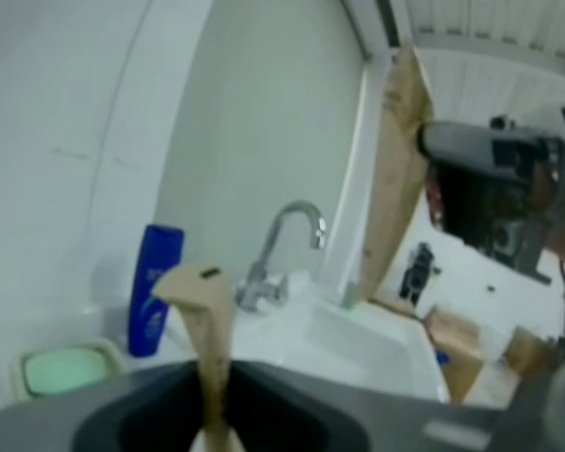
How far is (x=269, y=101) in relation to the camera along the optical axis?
747 mm

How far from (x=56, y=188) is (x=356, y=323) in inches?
30.98

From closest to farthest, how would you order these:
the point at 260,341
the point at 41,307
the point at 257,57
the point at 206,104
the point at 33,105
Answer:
the point at 33,105 < the point at 41,307 < the point at 260,341 < the point at 206,104 < the point at 257,57

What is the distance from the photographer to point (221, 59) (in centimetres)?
52.9

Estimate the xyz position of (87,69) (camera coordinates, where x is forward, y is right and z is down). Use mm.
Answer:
(171, -203, -192)

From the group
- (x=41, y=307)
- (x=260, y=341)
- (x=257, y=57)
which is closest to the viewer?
(x=41, y=307)

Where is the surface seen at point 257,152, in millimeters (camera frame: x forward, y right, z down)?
(740, -74, -244)

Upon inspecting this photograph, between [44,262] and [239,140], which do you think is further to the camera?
[239,140]

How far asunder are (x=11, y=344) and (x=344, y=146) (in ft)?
5.788

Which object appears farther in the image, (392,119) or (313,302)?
(313,302)

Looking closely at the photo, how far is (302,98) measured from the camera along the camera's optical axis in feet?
3.096

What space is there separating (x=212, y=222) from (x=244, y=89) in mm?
411

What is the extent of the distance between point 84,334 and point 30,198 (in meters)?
0.196

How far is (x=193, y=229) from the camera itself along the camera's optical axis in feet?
1.833

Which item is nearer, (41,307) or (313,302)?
(41,307)

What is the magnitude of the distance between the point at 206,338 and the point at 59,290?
0.858ft

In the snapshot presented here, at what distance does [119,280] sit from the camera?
0.843 ft

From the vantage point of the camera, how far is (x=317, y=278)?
1716mm

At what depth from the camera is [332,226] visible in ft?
5.612

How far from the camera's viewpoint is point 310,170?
3.743 ft

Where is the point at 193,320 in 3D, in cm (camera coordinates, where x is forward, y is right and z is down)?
(8.3, -3.5, 4.0)

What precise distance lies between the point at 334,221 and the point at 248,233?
1.044 meters

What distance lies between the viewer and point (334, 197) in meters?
1.573
